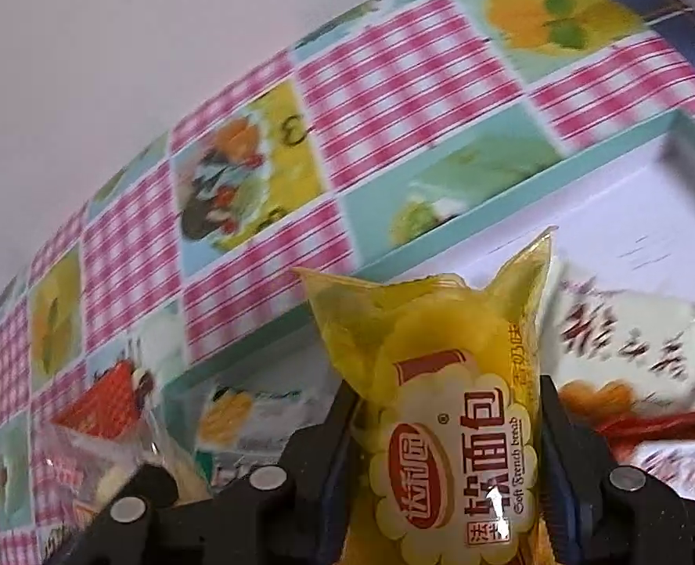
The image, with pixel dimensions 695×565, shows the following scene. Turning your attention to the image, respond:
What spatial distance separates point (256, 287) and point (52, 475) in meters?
0.157

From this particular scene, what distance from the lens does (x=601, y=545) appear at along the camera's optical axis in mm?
62

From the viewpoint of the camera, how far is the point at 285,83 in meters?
0.333

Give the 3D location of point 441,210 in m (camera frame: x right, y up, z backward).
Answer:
(0.047, 0.036, -0.237)

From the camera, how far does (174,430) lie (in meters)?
0.239

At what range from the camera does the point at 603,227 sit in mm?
187

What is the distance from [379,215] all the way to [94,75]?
285 millimetres

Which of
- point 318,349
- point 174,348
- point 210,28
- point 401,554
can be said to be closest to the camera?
point 401,554

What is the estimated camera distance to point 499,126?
0.786ft

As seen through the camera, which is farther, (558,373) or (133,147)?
(133,147)

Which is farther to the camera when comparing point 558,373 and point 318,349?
point 318,349

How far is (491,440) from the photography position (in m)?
0.083

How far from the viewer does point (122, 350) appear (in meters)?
0.327

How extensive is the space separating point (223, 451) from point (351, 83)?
23.8cm

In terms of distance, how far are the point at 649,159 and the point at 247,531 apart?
212 mm

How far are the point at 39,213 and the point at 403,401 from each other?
494mm

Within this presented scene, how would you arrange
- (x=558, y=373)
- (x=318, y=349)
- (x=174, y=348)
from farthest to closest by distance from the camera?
(x=174, y=348), (x=318, y=349), (x=558, y=373)

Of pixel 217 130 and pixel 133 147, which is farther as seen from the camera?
pixel 133 147

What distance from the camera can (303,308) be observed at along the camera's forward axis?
0.219m

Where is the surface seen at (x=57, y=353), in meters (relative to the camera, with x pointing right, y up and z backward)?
(-0.268, -0.065, -0.379)

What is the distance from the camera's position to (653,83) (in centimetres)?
20.1

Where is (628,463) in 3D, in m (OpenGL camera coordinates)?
(0.074, -0.051, -0.108)

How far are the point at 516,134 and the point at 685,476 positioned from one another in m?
0.186
